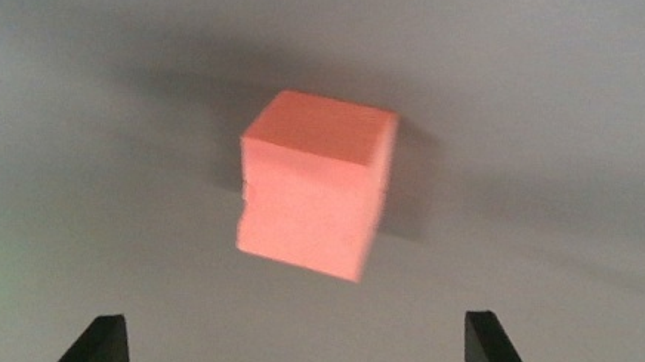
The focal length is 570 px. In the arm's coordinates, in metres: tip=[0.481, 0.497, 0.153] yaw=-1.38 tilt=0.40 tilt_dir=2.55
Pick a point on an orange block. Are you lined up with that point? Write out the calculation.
Orange block: pixel (317, 154)
Where the gripper would land: (367, 174)
Gap right in the picture ≈ -0.022 m
Gap up in the picture ≈ 0.007 m
Picture right, in the arm's axes = (cos(yaw), sin(yaw)) = (cos(-1.38), sin(-1.38)) = (0.190, -0.982)
Picture up, in the arm's axes = (-sin(yaw), cos(yaw)) = (0.982, 0.190)
Move = gap right * picture right + gap up * picture up = -0.022 * (0.190, -0.982) + 0.007 * (0.982, 0.190) = (0.003, 0.023) m
Target = tip + move = (0.481, 0.497) + (0.003, 0.023) = (0.484, 0.520) m
Distance to move = sqrt(0.003^2 + 0.023^2) = 0.023 m
Lined up (within 0.02 m)? 0.023 >= 0.02, so no
